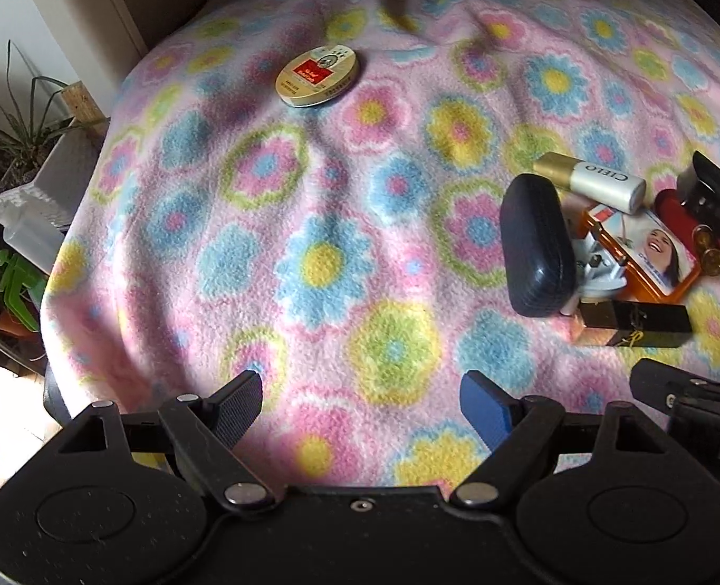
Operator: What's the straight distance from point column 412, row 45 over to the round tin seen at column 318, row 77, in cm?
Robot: ~9.3 centimeters
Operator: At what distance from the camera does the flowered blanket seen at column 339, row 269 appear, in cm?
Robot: Depth: 23.4 centimeters.
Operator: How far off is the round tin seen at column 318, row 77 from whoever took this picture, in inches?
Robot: 11.3 inches or so.
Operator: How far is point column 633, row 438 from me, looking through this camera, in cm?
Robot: I'd estimate 7.5 centimeters.
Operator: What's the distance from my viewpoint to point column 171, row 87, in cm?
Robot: Maybe 30.6 centimeters.
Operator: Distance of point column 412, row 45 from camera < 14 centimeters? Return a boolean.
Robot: False
